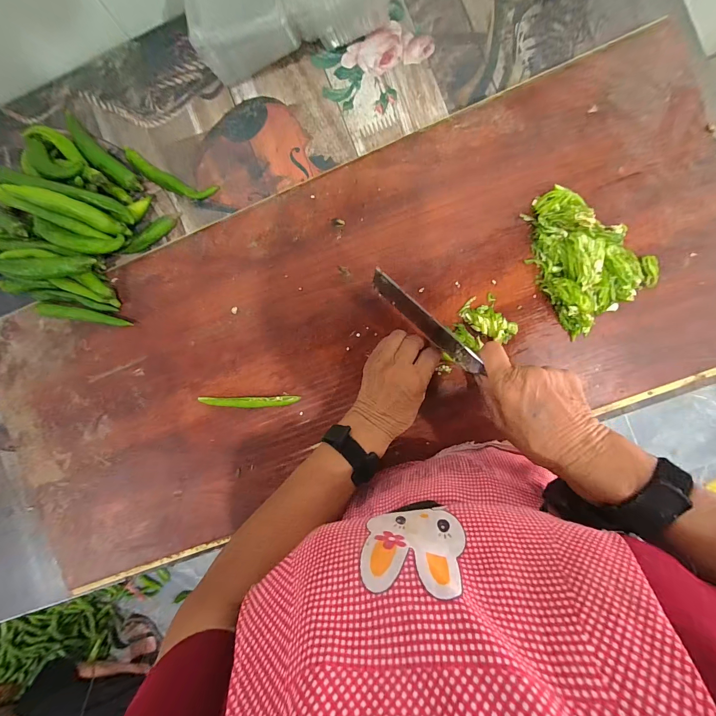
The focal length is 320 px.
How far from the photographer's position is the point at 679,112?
0.367 meters

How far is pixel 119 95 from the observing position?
0.443m

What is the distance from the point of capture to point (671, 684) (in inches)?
4.87

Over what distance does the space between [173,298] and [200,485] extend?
255 mm

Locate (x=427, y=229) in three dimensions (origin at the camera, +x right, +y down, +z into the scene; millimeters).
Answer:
(87, -160, 394)

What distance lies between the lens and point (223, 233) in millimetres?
424

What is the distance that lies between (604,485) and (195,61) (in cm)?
67.3

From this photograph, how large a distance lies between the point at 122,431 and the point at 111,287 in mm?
198

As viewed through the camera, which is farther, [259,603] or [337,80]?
[337,80]

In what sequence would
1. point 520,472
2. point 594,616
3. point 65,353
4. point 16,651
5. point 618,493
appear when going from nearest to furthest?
point 594,616, point 618,493, point 520,472, point 65,353, point 16,651

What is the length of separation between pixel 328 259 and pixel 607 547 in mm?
372

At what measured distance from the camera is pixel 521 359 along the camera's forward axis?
385 mm

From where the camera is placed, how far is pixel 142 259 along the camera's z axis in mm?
431

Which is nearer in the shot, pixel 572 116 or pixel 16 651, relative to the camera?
pixel 572 116

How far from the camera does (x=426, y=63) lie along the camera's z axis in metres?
0.401

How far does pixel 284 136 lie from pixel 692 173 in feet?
1.627

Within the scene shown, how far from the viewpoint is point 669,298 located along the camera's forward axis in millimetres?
374

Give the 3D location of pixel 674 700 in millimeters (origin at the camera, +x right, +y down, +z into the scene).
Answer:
(120, 130, 120)

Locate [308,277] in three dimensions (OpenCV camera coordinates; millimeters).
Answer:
(-64, -104, 407)

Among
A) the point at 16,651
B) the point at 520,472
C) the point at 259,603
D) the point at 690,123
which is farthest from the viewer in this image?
the point at 16,651

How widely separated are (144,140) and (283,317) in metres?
0.325

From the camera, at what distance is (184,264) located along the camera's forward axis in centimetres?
42.2

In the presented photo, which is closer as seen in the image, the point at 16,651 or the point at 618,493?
the point at 618,493
